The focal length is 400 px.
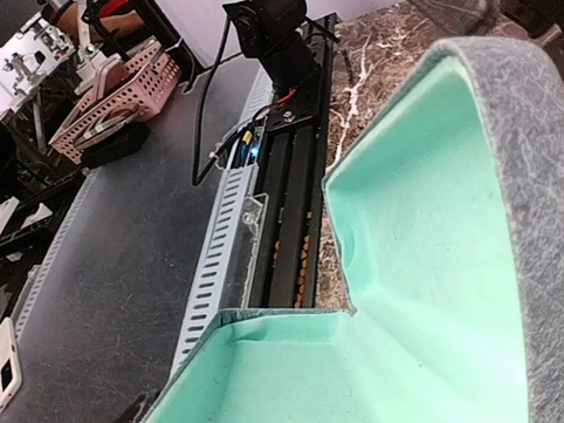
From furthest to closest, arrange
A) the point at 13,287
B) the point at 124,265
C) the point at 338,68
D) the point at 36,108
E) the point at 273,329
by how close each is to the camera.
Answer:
1. the point at 36,108
2. the point at 13,287
3. the point at 338,68
4. the point at 124,265
5. the point at 273,329

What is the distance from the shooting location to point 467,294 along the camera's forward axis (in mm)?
94

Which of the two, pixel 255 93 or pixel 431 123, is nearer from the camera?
pixel 431 123

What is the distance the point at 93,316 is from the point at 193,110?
0.361 meters

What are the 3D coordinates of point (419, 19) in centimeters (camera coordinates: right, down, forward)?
(18.8, -26.5, 48.9)

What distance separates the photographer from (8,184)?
230.1cm

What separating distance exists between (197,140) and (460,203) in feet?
1.617

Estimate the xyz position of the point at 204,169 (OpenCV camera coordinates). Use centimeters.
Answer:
(-9.5, -5.1, 48.2)

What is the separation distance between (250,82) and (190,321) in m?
0.386

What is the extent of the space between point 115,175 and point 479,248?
64.3 cm

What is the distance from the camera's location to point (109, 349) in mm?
369

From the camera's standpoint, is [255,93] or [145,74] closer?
[255,93]

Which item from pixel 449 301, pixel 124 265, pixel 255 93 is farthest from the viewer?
pixel 255 93

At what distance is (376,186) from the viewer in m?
0.144

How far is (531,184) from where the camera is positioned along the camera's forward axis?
4.4 cm

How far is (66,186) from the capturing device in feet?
2.307

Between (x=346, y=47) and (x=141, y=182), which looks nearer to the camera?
(x=346, y=47)

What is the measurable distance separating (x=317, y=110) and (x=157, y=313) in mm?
274

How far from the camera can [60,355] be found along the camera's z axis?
407 millimetres

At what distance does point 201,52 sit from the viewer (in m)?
0.722

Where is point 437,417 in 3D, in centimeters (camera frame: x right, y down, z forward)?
(3.7, 5.0, 8.4)

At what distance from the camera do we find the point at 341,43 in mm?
548

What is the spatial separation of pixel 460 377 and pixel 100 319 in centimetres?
41.4
